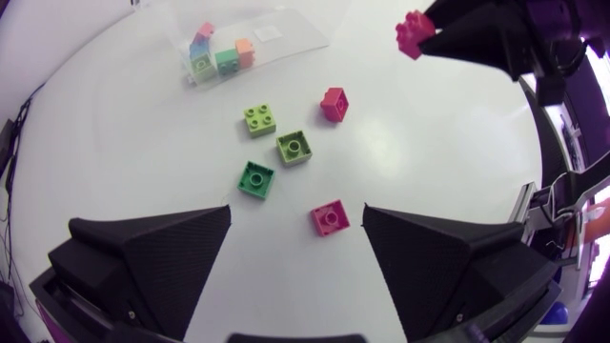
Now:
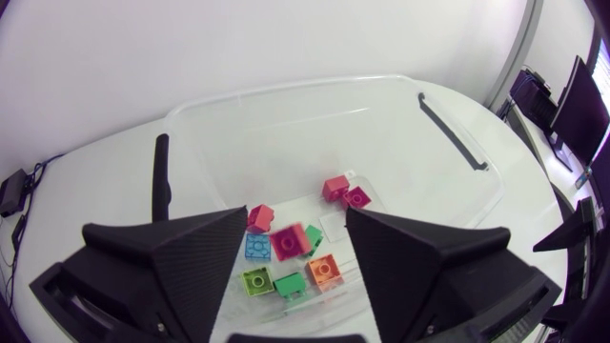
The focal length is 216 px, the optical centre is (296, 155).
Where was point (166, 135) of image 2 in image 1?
out of view
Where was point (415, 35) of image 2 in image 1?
out of view
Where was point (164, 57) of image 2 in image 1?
out of view
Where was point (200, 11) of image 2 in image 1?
out of view
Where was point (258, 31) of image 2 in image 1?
out of view
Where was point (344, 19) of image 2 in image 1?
out of view
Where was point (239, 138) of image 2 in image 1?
out of view
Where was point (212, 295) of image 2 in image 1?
on the gripper
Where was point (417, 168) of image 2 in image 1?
out of view
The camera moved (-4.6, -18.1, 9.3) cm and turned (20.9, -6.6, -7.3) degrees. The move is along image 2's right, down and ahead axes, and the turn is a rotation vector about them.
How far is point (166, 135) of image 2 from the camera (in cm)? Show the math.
In image 1: out of view, so can't triangulate
Estimated depth ≈ 13.9 cm
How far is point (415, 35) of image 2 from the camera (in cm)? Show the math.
In image 1: out of view, so can't triangulate
Estimated depth ≈ 51.4 cm
